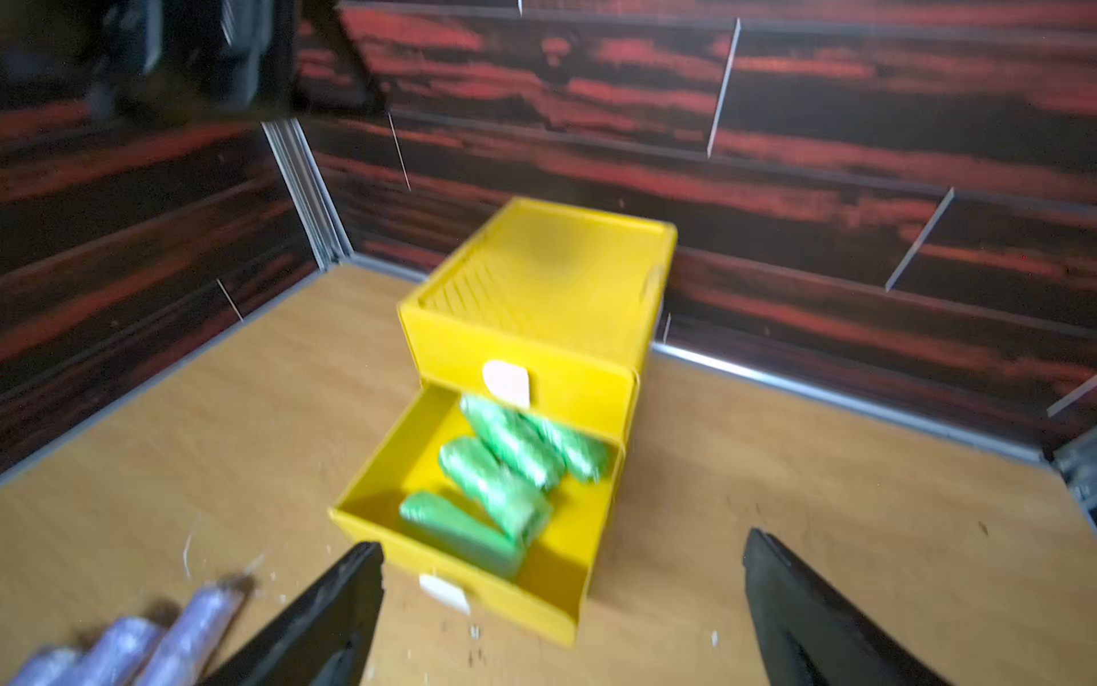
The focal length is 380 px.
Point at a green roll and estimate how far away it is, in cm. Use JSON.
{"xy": [516, 506], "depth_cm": 29.4}
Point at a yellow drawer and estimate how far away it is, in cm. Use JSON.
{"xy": [543, 298], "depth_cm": 30.1}
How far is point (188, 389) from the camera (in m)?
0.521
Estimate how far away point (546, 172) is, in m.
0.520
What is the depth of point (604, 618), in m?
0.343
